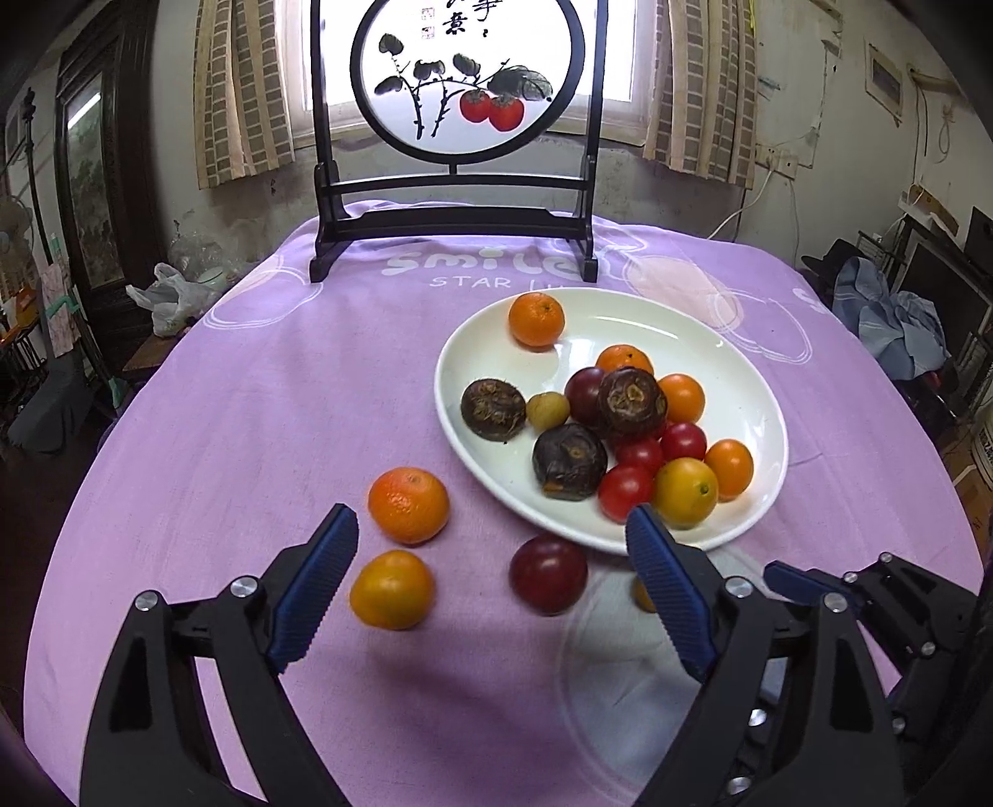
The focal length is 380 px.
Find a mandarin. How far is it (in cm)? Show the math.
Position in the image: (408, 504)
Edge pixels: (380, 475), (437, 533)
Size in the image = sqrt((437 - 380)**2 + (533 - 475)**2) = 81 px
Physical size ~ 4.2 cm
Depth = focal length * physical size / size in the image = 380 * 4.2 / 81 = 19.7 cm
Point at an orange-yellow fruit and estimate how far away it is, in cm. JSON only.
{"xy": [391, 588], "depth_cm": 15.0}
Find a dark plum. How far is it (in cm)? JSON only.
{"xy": [548, 573], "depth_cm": 15.6}
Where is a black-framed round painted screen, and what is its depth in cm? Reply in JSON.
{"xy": [460, 125], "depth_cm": 36.2}
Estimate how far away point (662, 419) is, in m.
0.20
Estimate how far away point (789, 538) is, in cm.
18.9
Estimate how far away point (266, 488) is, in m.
0.21
